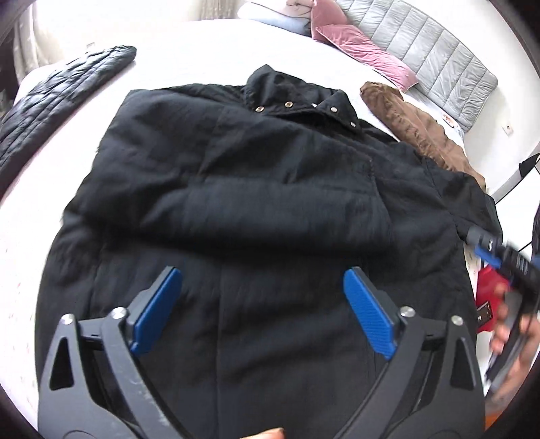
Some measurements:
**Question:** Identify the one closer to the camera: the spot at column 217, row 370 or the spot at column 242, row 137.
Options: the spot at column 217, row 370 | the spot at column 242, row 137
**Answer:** the spot at column 217, row 370

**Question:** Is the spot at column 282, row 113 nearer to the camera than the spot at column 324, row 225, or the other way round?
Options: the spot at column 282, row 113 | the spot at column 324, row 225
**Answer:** the spot at column 324, row 225

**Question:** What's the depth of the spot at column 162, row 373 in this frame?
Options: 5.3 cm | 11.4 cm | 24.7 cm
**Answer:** 11.4 cm

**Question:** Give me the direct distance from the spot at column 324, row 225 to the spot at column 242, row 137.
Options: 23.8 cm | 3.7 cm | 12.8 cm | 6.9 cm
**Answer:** 12.8 cm

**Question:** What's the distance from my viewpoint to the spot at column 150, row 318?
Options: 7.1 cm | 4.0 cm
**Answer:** 7.1 cm

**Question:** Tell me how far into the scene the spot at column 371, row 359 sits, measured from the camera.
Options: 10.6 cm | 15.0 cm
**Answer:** 15.0 cm

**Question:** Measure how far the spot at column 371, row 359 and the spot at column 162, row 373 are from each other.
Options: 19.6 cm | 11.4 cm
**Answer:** 19.6 cm

